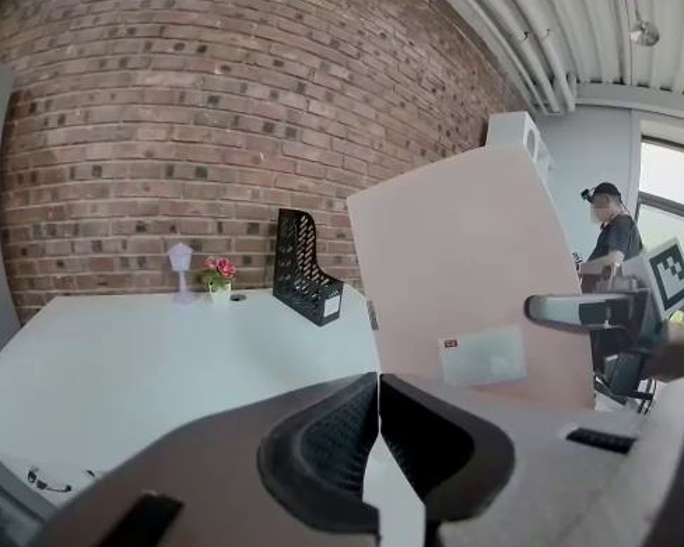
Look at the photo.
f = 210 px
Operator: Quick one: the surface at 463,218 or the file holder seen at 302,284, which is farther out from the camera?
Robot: The file holder seen at 302,284, it's more distant.
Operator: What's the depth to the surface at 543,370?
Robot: 14.7 cm or so.
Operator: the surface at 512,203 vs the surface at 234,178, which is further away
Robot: It's the surface at 234,178.
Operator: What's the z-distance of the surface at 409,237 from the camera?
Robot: The depth is 23.0 cm.
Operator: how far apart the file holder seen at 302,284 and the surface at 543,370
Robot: About 60.3 cm.
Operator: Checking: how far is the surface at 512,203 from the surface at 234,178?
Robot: About 75.1 cm.
